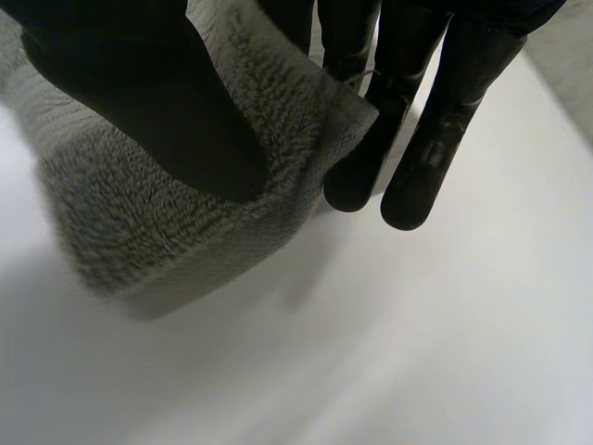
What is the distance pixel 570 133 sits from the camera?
1.668ft

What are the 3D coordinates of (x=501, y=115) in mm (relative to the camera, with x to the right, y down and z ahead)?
(259, -130, 451)

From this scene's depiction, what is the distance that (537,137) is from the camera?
0.469m

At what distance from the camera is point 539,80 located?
0.523 metres

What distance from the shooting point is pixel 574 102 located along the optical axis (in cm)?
52.3

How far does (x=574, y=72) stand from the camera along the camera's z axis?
1.674 feet

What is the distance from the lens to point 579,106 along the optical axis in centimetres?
52.0

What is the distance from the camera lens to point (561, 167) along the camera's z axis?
18.46 inches

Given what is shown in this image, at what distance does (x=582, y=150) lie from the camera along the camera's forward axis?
506 millimetres

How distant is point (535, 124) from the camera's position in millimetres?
477
